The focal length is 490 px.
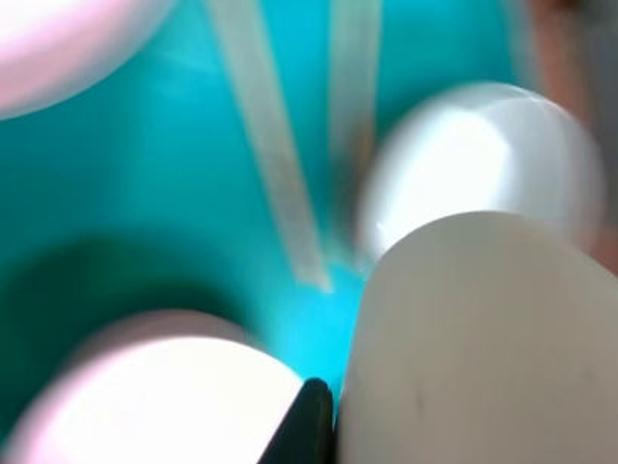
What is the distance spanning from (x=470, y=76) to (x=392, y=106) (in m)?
0.05

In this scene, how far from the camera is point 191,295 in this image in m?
0.24

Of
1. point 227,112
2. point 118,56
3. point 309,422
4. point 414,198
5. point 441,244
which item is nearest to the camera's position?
point 309,422

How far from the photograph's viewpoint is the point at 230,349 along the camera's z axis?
210 millimetres

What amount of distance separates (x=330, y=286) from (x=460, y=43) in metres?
0.14

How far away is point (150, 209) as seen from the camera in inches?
8.64

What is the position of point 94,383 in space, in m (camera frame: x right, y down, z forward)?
(-0.083, 0.058, 0.195)

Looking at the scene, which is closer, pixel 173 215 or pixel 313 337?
pixel 173 215

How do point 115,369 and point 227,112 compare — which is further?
point 227,112

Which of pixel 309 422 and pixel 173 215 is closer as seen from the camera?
pixel 309 422

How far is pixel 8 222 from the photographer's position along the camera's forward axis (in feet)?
0.67

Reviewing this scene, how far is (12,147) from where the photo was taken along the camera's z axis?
19.4 centimetres

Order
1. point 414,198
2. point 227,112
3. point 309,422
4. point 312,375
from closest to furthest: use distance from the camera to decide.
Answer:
1. point 309,422
2. point 227,112
3. point 414,198
4. point 312,375

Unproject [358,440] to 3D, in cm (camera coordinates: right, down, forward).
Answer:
(0.7, 2.9, 6.9)

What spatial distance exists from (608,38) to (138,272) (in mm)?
256

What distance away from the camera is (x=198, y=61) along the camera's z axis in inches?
8.05

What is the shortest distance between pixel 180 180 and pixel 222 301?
0.213 feet

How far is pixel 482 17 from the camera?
23.3 cm

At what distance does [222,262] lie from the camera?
240mm

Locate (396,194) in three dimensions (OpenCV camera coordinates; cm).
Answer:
(4.6, -2.0, 25.5)

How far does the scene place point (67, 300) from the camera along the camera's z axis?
222mm

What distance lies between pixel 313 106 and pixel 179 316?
11.4 centimetres

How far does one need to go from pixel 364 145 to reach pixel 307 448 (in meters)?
0.19
